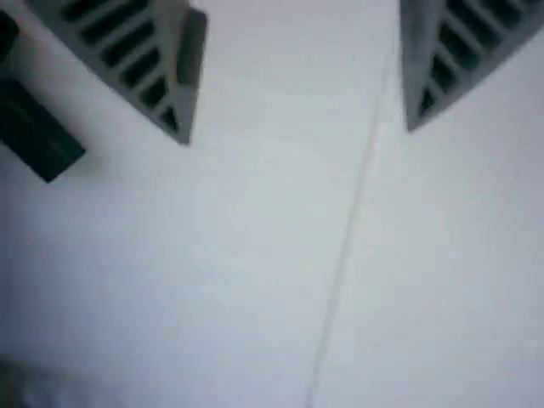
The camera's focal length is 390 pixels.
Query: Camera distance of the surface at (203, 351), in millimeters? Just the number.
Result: 240
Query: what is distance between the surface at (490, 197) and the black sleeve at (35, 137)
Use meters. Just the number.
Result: 0.331
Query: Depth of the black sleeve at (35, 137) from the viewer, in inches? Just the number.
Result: 9.6
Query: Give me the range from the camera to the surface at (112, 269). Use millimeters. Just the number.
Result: 252
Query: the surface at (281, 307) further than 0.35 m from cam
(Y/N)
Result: N
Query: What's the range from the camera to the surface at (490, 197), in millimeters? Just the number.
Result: 307
